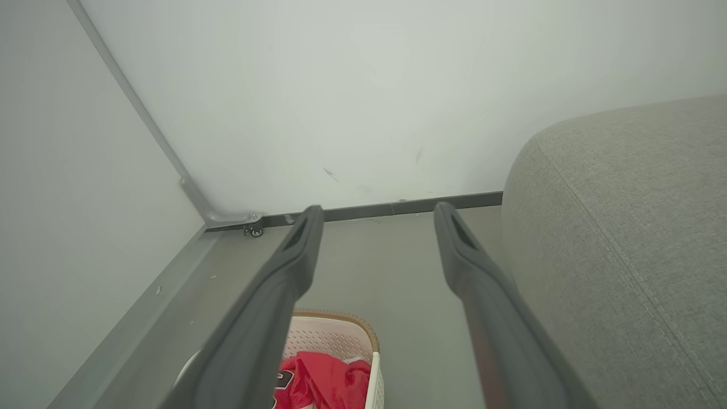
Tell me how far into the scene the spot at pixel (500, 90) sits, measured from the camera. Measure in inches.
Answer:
Roughly 25.5 inches.
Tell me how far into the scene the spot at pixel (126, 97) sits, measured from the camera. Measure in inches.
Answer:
Roughly 31.7 inches.
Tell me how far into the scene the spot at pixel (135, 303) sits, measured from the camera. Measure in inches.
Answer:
Roughly 29.7 inches.
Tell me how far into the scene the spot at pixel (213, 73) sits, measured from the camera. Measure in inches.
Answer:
Roughly 29.0 inches.
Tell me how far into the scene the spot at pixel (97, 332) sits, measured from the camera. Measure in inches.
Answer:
Roughly 25.9 inches.
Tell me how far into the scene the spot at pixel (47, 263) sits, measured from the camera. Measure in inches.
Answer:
Roughly 23.1 inches.
